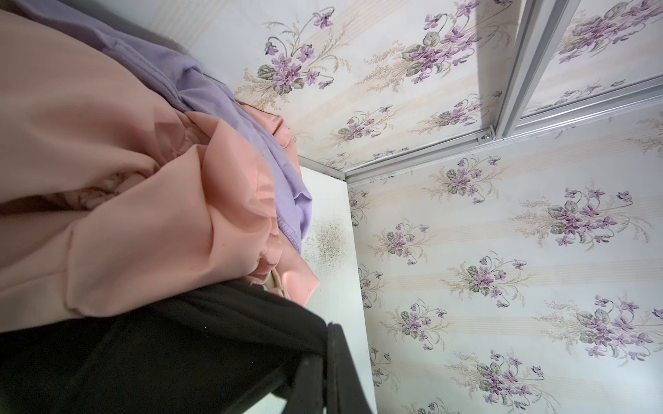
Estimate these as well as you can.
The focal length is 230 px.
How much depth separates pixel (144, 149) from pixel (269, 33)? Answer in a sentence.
With pixel (144, 149) set to zero depth, pixel (269, 33) sits at 0.127 metres.
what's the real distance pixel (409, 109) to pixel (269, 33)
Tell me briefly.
The estimated distance from pixel (269, 33) to pixel (409, 109) is 0.295 metres.
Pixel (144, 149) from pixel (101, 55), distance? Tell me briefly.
Pixel (144, 149) and pixel (101, 55) sit about 0.055 metres from each other.
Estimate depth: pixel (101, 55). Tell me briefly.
The scene depth at pixel (101, 55) is 0.129 metres.
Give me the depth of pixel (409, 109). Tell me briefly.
From the lens, pixel (409, 109) is about 0.449 metres away.
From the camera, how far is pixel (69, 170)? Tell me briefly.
Pixel (69, 170) lies at roughly 0.102 metres from the camera.
